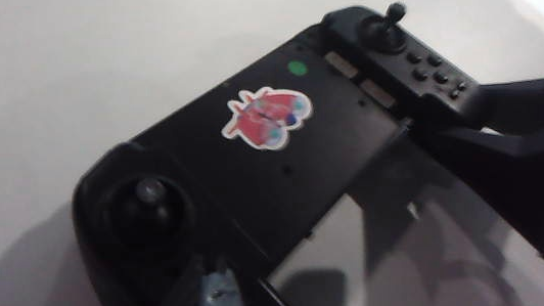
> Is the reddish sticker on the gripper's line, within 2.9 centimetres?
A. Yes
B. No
B. No
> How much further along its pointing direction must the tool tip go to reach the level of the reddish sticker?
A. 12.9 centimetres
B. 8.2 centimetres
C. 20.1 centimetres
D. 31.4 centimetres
A. 12.9 centimetres
